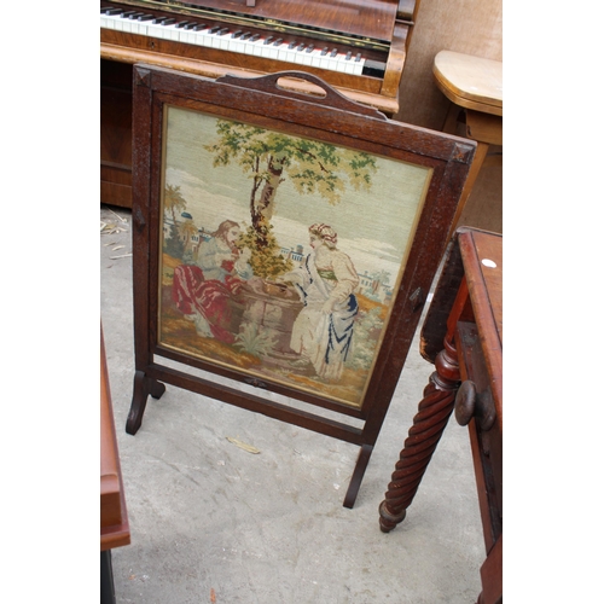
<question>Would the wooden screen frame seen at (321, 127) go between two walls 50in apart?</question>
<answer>yes</answer>
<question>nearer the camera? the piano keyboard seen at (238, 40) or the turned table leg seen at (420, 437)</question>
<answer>the turned table leg</answer>
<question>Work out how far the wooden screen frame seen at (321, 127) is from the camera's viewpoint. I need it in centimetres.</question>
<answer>151.9cm</answer>
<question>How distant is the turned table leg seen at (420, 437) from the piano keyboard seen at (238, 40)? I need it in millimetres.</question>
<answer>1215mm</answer>
